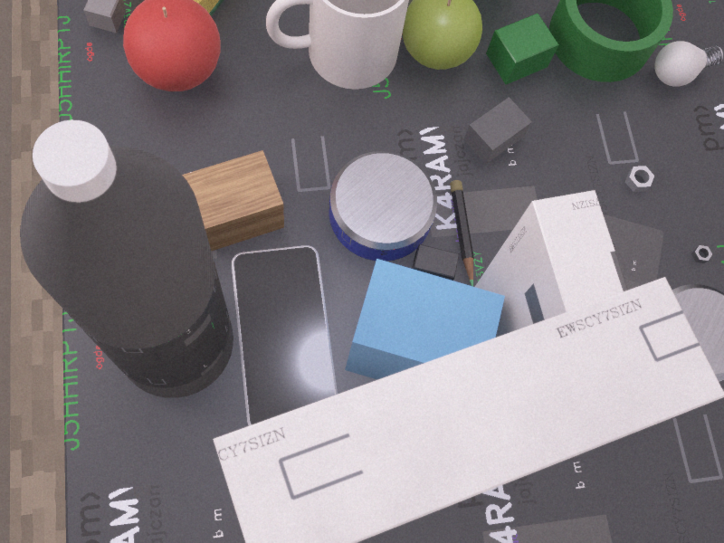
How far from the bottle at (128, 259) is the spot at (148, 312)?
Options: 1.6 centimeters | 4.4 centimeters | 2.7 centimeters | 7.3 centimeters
4.4 centimeters
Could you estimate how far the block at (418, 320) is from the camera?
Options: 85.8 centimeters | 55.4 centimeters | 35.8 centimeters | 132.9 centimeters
55.4 centimeters
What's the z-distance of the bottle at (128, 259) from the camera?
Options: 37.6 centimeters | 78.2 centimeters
37.6 centimeters
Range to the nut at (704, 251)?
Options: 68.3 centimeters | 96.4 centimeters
68.3 centimeters
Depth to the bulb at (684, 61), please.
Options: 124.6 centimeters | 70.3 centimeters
70.3 centimeters
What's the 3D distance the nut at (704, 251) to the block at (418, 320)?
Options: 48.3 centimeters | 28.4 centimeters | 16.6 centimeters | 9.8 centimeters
28.4 centimeters
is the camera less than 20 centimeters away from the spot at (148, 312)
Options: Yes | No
No
